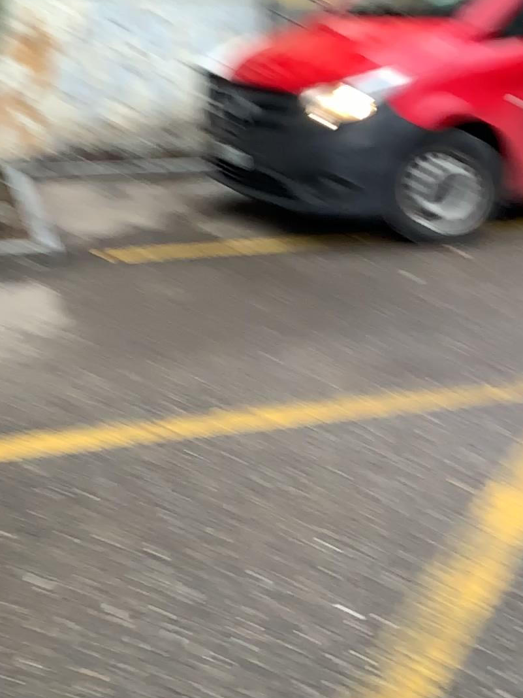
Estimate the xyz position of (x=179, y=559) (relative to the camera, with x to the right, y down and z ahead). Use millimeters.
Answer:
(-203, 523, 2604)

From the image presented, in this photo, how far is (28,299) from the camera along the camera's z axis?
4692mm

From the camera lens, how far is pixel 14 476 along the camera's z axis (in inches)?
117

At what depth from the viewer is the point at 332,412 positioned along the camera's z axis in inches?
131

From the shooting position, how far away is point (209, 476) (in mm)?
3003

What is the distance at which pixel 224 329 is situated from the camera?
4.29 meters

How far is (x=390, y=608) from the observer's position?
2432mm

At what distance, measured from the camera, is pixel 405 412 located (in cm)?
335

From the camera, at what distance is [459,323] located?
4.37 meters

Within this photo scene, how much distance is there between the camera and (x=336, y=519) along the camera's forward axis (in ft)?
9.16
